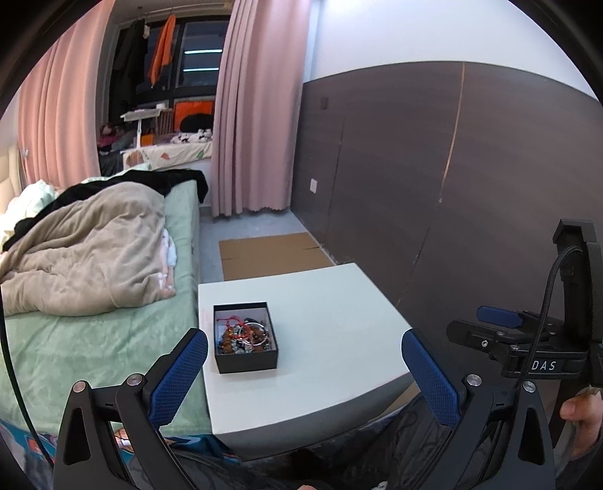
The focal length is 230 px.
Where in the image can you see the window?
(150,56)

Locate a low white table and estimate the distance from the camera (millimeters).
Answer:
(332, 301), 545 millimeters

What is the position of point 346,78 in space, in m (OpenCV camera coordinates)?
(0.255, -1.080, 1.039)

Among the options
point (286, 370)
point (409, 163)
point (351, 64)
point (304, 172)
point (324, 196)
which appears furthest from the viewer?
point (304, 172)

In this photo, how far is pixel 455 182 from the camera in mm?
631

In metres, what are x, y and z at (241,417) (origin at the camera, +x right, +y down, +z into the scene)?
(-0.095, 0.240, 0.290)

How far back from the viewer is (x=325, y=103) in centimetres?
129.6

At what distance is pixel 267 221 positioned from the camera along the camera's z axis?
75.59 inches

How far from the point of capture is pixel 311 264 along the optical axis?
1460 millimetres

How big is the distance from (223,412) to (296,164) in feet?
6.301

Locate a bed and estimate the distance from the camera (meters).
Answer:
(112, 332), 0.359 meters

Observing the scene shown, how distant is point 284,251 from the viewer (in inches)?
61.30

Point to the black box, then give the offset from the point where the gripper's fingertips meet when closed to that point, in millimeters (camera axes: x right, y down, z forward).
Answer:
[245,337], offset (-102, 98, 254)

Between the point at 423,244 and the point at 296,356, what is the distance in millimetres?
679

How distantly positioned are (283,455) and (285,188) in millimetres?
1844

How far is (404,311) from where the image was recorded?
94.9 cm

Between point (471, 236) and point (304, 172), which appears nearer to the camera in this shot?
point (471, 236)

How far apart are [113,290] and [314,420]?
1.616 ft

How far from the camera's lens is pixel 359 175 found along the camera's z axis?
3.712 feet

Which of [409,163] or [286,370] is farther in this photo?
[409,163]

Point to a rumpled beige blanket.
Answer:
(87, 248)

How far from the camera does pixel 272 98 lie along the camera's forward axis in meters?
1.453
